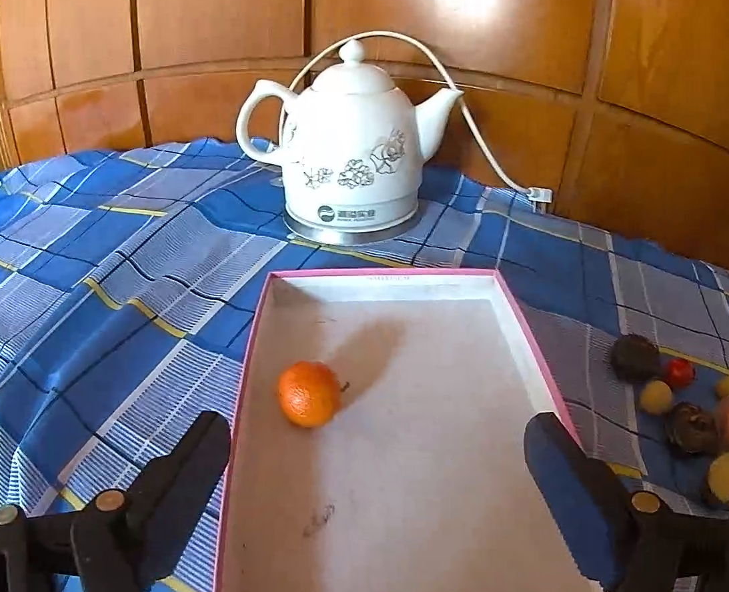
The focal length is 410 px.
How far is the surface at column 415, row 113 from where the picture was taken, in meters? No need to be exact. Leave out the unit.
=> 0.38
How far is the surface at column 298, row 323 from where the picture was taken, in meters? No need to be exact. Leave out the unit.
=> 0.31
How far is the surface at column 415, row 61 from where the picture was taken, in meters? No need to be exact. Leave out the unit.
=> 0.47
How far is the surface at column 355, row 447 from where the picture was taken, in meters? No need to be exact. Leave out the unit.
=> 0.23
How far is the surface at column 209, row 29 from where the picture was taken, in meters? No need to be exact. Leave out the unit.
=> 0.53
